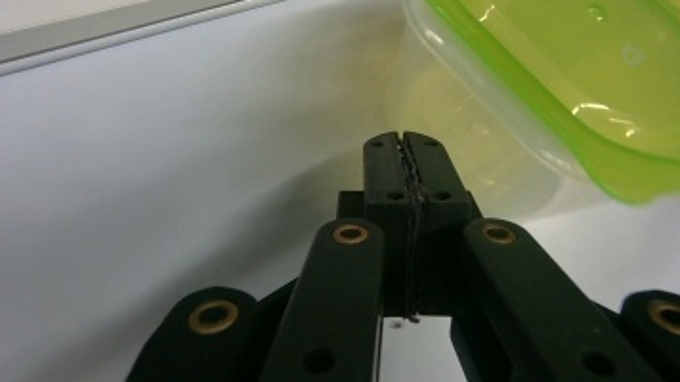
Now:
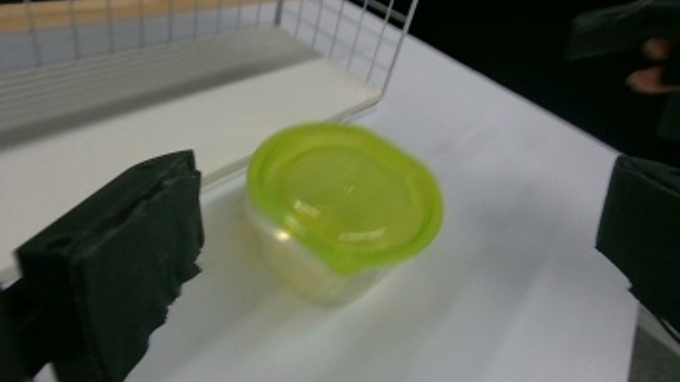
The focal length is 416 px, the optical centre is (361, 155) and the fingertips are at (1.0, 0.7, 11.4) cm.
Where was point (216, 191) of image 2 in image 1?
[315, 1]
